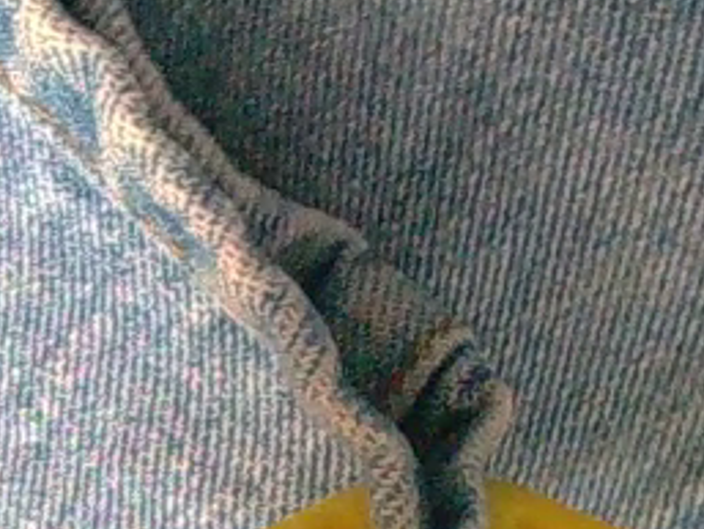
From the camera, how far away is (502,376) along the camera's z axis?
0.344 ft

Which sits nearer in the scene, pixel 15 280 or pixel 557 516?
pixel 557 516

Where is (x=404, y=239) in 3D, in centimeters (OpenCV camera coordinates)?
(0.5, -0.3, 10.4)

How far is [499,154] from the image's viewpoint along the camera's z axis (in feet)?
0.326

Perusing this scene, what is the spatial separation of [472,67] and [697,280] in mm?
29

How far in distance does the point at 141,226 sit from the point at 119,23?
20mm

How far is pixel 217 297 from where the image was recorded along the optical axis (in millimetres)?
105

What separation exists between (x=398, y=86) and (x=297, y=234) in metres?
0.017

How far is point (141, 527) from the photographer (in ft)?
0.377

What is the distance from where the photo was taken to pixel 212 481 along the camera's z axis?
11.2cm

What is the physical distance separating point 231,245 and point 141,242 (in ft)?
0.050

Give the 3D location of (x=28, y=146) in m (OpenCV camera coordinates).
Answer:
(-0.032, -0.012, 0.107)

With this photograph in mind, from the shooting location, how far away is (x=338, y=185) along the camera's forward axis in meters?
0.104

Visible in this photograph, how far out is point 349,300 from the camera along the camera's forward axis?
0.103 m

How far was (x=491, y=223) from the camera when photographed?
0.101 metres

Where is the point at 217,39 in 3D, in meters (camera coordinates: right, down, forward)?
(-0.013, -0.022, 0.102)

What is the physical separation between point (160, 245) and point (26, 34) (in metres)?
0.024

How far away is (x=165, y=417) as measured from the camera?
4.39 inches

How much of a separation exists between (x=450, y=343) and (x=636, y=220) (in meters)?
0.021
